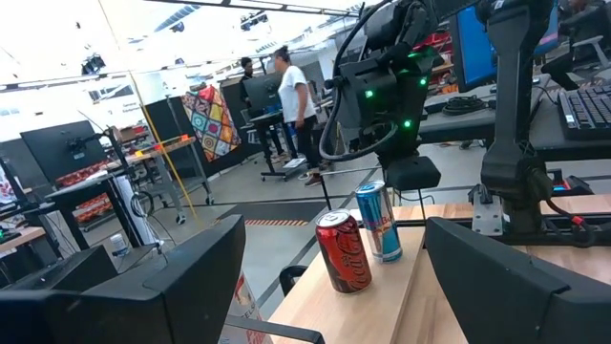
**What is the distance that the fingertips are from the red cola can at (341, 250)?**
36.2 cm

